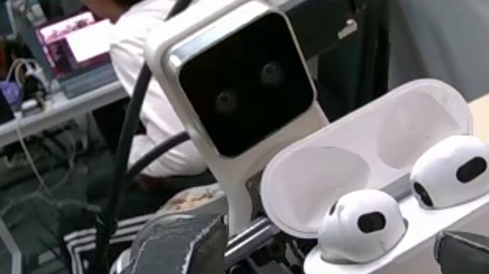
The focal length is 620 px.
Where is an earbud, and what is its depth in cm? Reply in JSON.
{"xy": [457, 172], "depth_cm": 14.0}
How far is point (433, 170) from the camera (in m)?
0.143
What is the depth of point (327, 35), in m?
0.215
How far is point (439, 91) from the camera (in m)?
0.163
